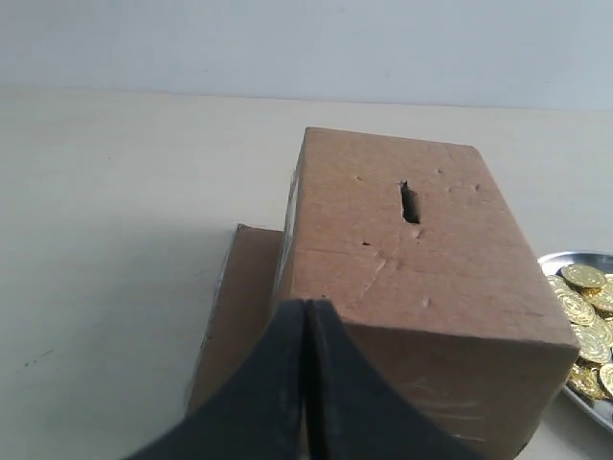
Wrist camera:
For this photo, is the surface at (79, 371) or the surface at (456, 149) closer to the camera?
the surface at (79, 371)
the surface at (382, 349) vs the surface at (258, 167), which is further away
the surface at (258, 167)
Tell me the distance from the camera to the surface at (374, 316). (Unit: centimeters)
21.3 centimeters
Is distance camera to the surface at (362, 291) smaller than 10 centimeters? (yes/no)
no
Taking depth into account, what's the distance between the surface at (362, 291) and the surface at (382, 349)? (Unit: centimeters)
2.7 centimeters
